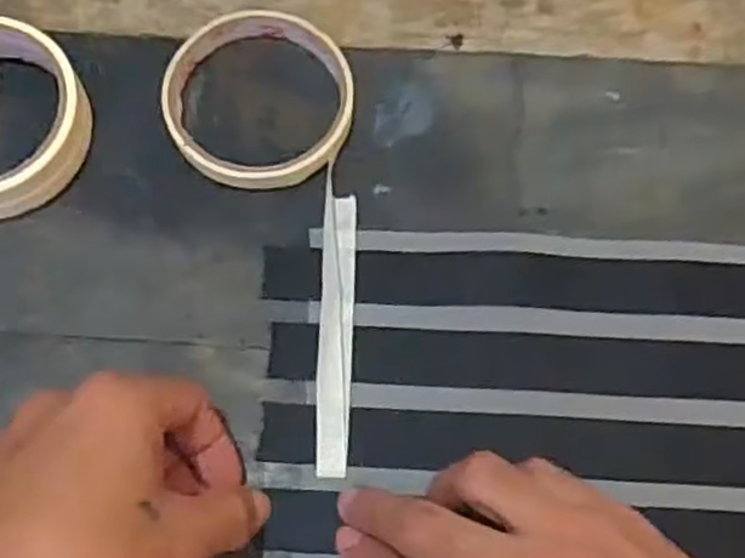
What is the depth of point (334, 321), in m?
0.362
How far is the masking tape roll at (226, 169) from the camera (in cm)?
38.8
